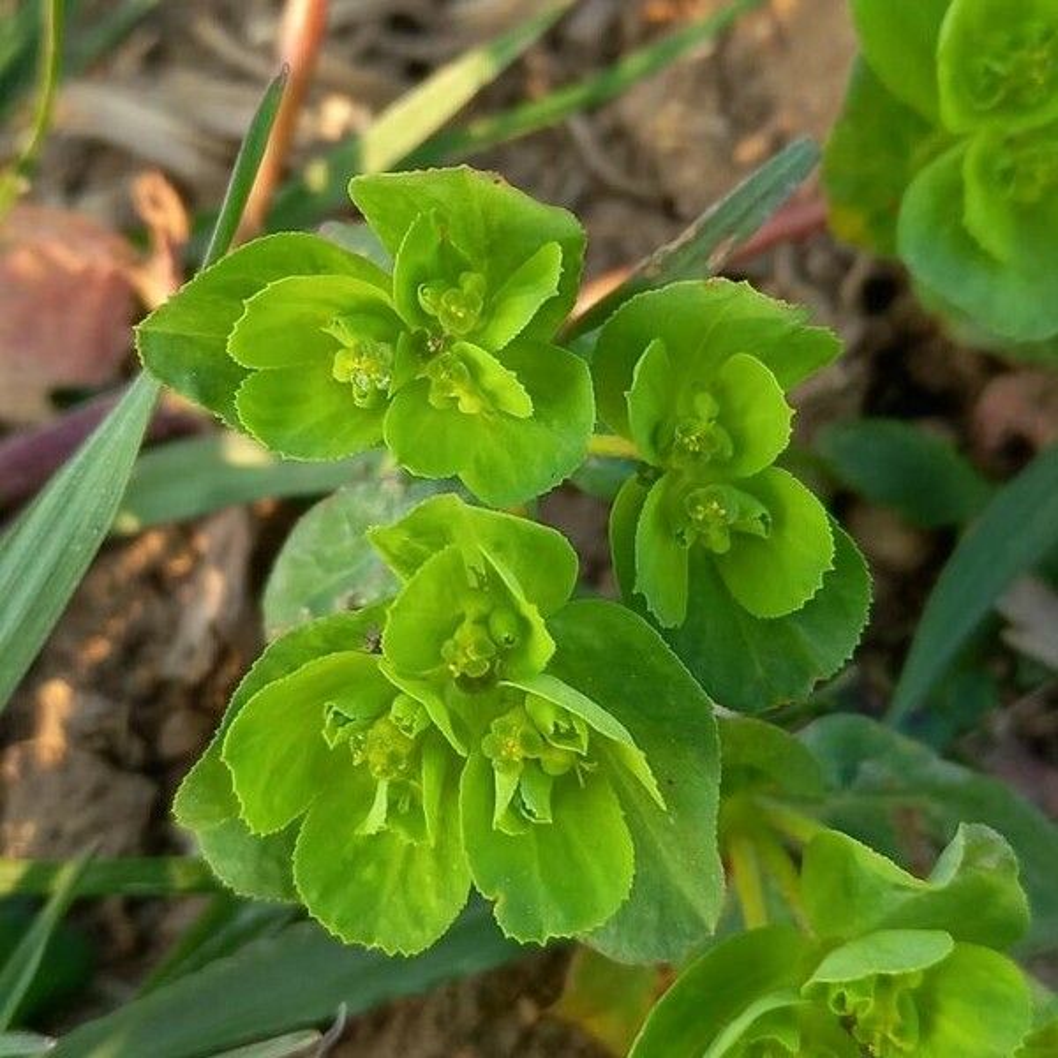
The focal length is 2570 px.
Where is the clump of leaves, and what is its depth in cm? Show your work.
Location: (475, 753)
Edges: (226, 722), (713, 790)
Apparent span = √((713 − 226)² + (790 − 722)²) = 492 px
Real span ≈ 2.8 cm
Depth = focal length × real span ÷ apparent span = 2570 × 2.8 ÷ 492 = 14.6 cm
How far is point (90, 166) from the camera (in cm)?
23.0
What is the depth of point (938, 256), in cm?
17.1
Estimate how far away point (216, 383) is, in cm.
15.0
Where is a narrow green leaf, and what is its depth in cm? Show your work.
Location: (281, 993)
Edges: (52, 1053), (517, 947)
Apparent span = √((517 − 52)² + (1053 − 947)²) = 477 px
Real span ≈ 3.1 cm
Depth = focal length × real span ÷ apparent span = 2570 × 3.1 ÷ 477 = 16.7 cm
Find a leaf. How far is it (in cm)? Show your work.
Location: (672, 764)
Edges: (616, 605), (686, 951)
Apparent span = √((686 − 616)² + (951 − 605)²) = 353 px
Real span ≈ 2.0 cm
Depth = focal length × real span ÷ apparent span = 2570 × 2.0 ÷ 353 = 14.6 cm
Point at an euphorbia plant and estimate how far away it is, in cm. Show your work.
Location: (499, 621)
Edges: (358, 184), (718, 1051)
Apparent span = √((718 − 358)² + (1051 − 184)²) = 939 px
Real span ≈ 5.3 cm
Depth = focal length × real span ÷ apparent span = 2570 × 5.3 ÷ 939 = 14.5 cm
